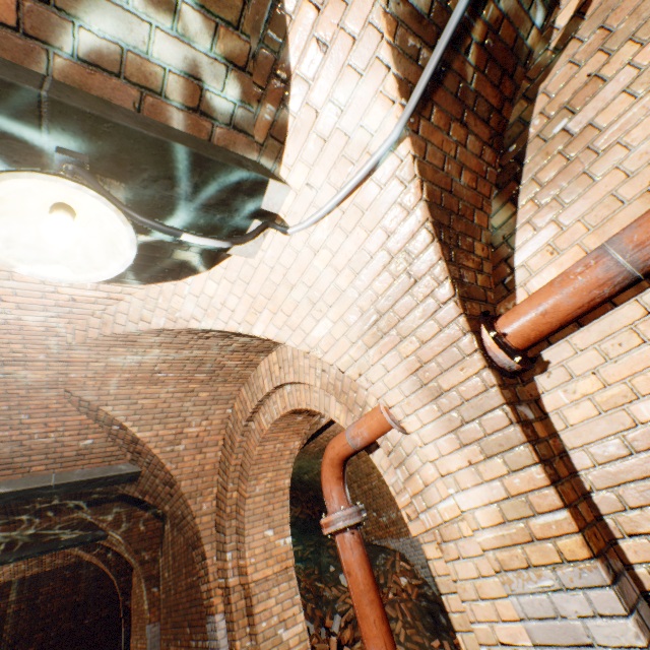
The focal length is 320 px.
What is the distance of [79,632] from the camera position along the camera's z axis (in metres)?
10.0

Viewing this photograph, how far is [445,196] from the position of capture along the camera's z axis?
171cm

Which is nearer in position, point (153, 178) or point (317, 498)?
point (153, 178)

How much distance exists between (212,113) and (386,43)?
84cm

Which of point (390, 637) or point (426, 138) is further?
point (390, 637)

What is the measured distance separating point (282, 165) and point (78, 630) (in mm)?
15092

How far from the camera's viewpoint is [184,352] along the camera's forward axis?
3.62 meters

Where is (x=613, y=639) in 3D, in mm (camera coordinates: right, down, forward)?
(1108, 1205, 1246)

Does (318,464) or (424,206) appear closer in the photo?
(424,206)

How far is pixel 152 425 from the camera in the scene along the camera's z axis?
4301 millimetres

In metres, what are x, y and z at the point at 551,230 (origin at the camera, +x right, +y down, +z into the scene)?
(1.20, -0.50, 1.71)

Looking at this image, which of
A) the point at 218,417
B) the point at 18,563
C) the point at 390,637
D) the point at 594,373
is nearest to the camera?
the point at 594,373

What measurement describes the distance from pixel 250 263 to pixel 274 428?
8.84 feet

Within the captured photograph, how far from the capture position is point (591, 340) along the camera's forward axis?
154 cm

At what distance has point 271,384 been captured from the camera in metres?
3.86

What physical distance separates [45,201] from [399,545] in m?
10.1

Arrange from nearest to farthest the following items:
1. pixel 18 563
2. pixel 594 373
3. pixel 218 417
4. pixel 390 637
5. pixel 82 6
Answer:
pixel 82 6 → pixel 594 373 → pixel 390 637 → pixel 218 417 → pixel 18 563

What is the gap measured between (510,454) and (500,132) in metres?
1.81

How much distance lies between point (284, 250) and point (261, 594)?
4.59 metres

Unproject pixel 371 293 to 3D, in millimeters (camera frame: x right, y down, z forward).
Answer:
(276, -191, 1940)

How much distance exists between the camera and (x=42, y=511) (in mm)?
6512

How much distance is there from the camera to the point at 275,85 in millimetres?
1554

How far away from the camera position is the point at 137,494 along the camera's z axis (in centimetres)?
565
